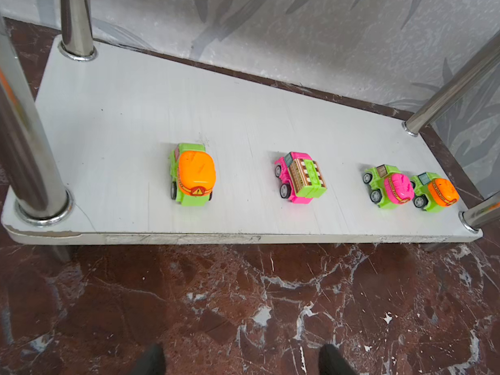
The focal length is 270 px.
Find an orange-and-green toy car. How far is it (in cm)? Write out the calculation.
Location: (437, 195)
Edges: (426, 172), (440, 210)
Span in the image = √((440 - 426)² + (210 - 172)²) = 40 px
Actual span ≈ 4.5 cm
Depth = focal length · actual span / span in the image = 270 · 4.5 / 40 = 30.4 cm
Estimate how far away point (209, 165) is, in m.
0.194
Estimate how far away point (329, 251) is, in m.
0.331
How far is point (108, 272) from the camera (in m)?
0.229
